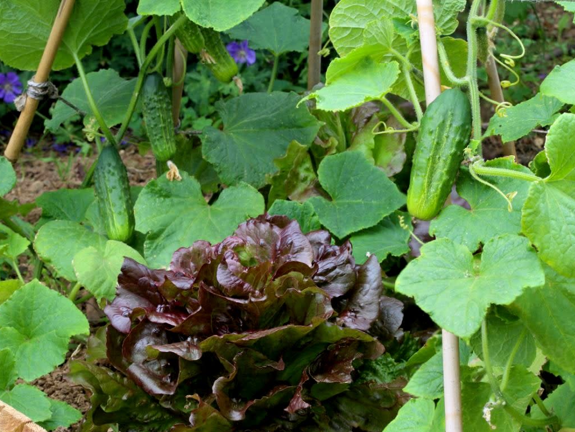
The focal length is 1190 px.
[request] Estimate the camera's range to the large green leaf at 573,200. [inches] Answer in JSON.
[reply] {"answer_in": 39.7}
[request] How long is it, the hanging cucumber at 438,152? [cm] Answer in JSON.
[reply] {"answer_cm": 12.6}
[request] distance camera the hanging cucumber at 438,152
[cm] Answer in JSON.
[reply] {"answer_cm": 111.8}
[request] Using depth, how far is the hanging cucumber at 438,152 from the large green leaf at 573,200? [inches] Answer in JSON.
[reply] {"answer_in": 6.1}
